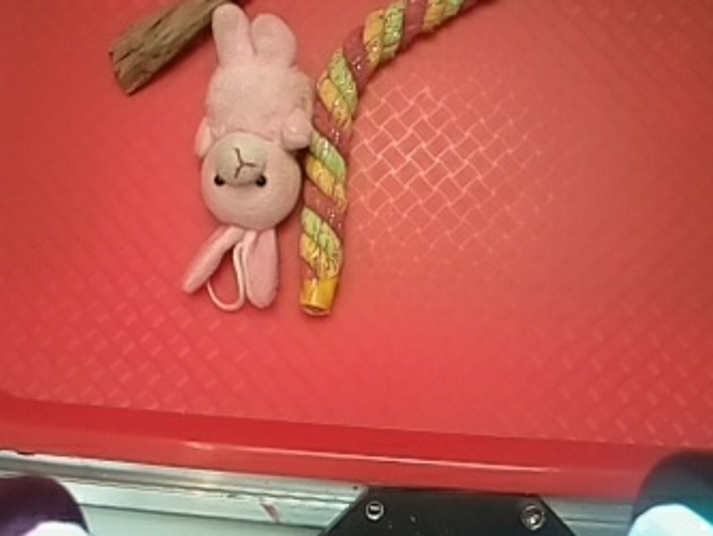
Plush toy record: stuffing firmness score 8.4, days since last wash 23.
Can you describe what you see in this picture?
A pink plush bunny lies upside down in the view beside a glittery, multicoloured twisted rope-like stick and a brown woody piece, all on a red textured tray.
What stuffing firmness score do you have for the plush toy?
The plush toy's stuffing firmness score is 8.4.
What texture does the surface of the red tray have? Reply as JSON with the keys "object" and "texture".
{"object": "red tray", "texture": "raised woven or basket-weave pattern"}
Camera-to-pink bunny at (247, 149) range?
25.6 centimeters
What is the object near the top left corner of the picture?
It is a brown piece of wood or something that looks like a stick.
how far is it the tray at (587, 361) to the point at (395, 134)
11.9 centimeters
